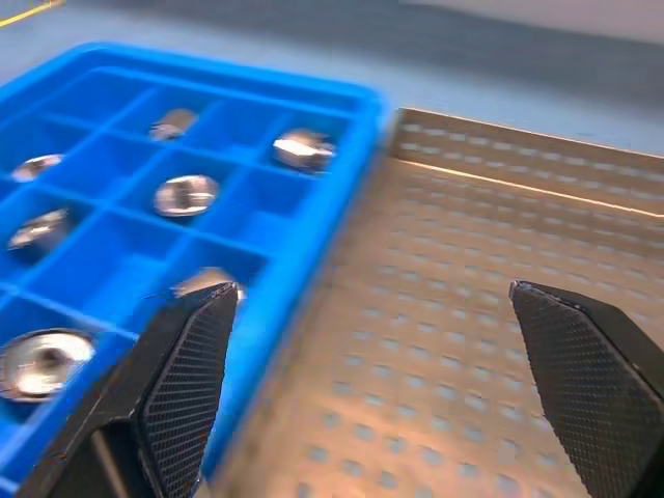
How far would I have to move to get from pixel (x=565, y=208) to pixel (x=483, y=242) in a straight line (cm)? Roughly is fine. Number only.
7
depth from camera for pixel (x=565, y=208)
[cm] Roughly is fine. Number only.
28
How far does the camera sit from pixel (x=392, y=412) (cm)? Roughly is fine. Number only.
19
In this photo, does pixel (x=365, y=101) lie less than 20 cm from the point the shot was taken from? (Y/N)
N
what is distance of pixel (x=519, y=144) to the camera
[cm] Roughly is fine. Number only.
28
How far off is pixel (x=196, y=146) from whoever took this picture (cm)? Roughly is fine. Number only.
27
